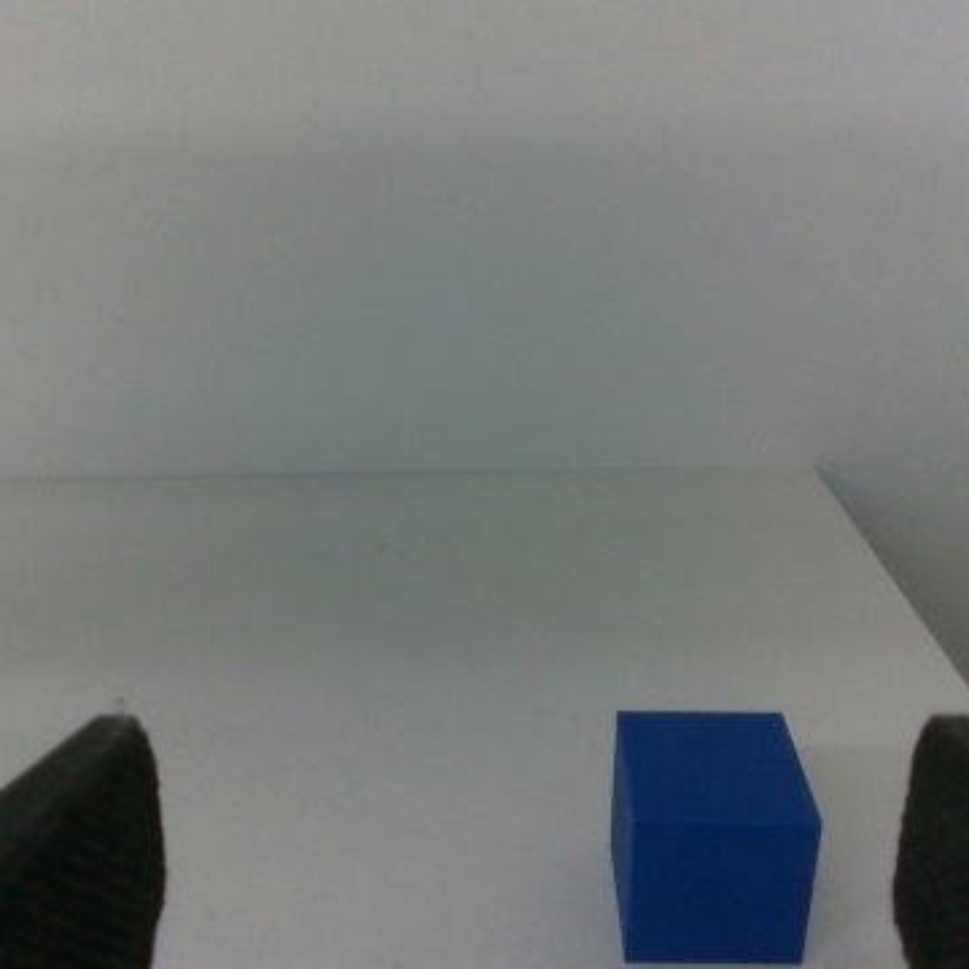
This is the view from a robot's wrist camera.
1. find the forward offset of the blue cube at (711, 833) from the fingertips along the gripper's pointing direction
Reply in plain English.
Along where the gripper points, the separation between its tips and the blue cube at (711, 833) is 6.4in.
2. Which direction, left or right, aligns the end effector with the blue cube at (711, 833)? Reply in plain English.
Relative to the gripper, the blue cube at (711, 833) is on the right.
